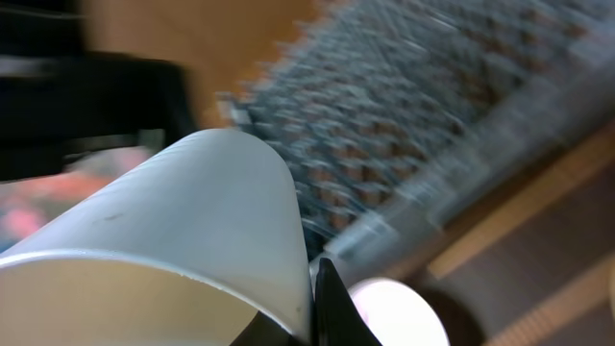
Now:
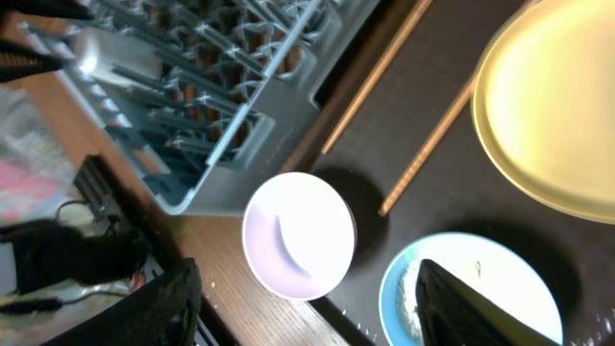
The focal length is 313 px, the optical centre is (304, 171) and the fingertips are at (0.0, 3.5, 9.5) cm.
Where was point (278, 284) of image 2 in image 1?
out of view
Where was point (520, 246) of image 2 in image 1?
out of view
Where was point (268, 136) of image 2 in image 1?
[386, 245]
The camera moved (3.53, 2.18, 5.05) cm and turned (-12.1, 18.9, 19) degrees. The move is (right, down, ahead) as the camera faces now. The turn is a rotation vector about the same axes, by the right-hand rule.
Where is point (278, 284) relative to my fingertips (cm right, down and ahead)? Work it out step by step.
Match in image 1: out of view, so can't triangulate
Depth ≈ 31.1 cm
Right of the camera = (x - centre x) · depth / focal length = (278 - 304) · 31.1 / 313 = -2.6 cm
Down from the camera = (y - centre y) · depth / focal length = (284 - 171) · 31.1 / 313 = 11.2 cm
From the fingertips = (right, down, depth) - fingertips = (-2.6, 11.2, 31.1) - (0.0, 3.5, 9.5) = (-2.6, 7.7, 21.6) cm
Between the fingers? no
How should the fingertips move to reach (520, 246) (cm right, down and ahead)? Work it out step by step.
Match in image 1: out of view, so can't triangulate
Depth ≈ 25.4 cm
Right of the camera ≈ 17.7 cm
Down from the camera ≈ 6.2 cm
From the fingertips = (right, down, depth) - fingertips = (17.7, 6.2, 25.4) - (0.0, 3.5, 9.5) = (17.7, 2.7, 15.9) cm
Between the fingers? no
